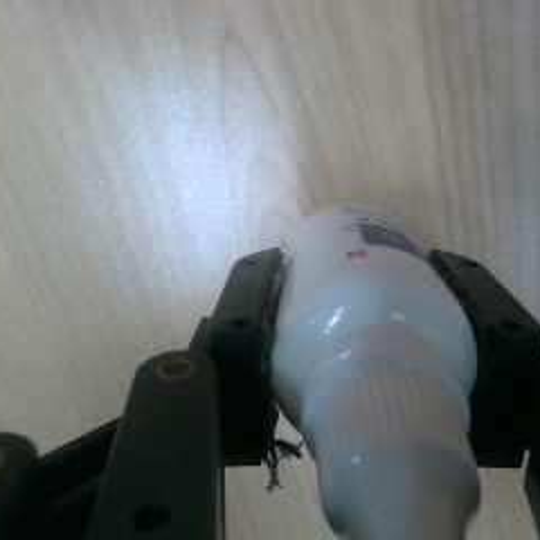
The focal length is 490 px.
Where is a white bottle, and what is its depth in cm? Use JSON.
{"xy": [374, 349], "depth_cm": 6.7}
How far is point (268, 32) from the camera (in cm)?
11.9
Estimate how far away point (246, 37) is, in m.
0.12
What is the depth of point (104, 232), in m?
0.14
